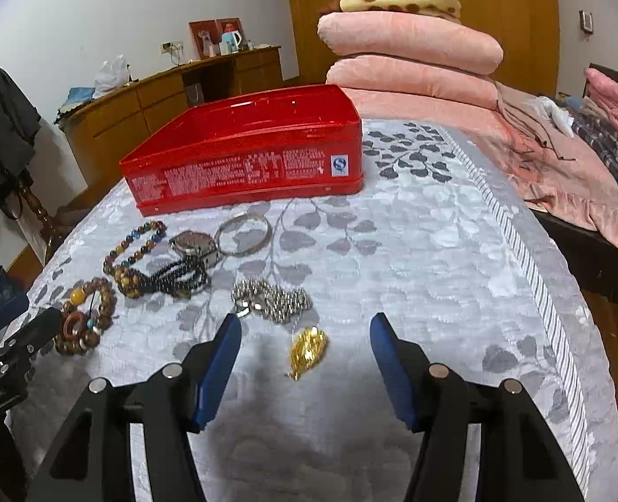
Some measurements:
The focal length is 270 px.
Query: What's the depth of the gold pendant located at (x=308, y=350) in this frame?
1. 237 mm 2. 132 mm
Result: 2.
Query: Who is nearer to the camera, the point at (x=428, y=46) or the point at (x=144, y=69)?
1. the point at (x=428, y=46) 2. the point at (x=144, y=69)
Result: 1.
Query: checking depth order, the point at (x=291, y=381) or the point at (x=272, y=455) nearer the camera?
1. the point at (x=272, y=455) 2. the point at (x=291, y=381)
Result: 1.
Query: For my depth test, please say which of the point at (x=148, y=123) and the point at (x=440, y=146) is the farther object.
1. the point at (x=148, y=123) 2. the point at (x=440, y=146)
Result: 1.
Query: Please report the distance between the lens and the point at (x=300, y=138).
1. 133 mm 2. 205 mm
Result: 2.
